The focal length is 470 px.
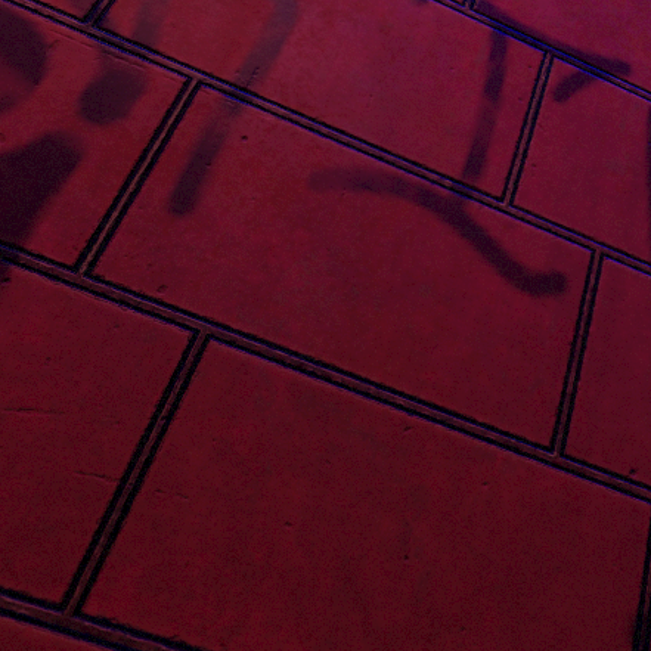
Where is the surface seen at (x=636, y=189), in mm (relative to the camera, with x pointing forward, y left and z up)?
(1080, -789, 343)

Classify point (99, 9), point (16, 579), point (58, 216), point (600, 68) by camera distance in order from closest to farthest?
point (16, 579) < point (58, 216) < point (99, 9) < point (600, 68)

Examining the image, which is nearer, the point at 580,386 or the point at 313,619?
the point at 313,619

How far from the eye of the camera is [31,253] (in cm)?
94

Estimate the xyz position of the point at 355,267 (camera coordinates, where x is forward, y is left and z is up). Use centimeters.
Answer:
(99, -7, 12)

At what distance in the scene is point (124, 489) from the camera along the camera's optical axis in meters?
0.89

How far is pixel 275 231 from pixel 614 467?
0.87m

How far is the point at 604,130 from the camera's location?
1103 mm

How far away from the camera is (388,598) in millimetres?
888

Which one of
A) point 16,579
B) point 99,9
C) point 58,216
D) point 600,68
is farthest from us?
point 600,68

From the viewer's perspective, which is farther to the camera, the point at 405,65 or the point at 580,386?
the point at 405,65

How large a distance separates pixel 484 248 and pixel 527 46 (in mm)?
600

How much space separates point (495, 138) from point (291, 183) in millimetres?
510

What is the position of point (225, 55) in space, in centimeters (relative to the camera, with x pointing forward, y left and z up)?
(105, 22, 61)

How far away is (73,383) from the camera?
91cm

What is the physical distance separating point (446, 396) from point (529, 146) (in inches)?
25.4

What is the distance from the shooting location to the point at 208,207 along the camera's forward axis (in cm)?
98

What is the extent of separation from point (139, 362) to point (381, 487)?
50 cm

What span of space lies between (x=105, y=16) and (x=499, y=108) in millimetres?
921

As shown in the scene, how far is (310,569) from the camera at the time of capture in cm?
89

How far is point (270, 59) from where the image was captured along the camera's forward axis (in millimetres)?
1055

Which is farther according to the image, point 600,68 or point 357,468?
point 600,68

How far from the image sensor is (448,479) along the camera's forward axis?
3.05ft
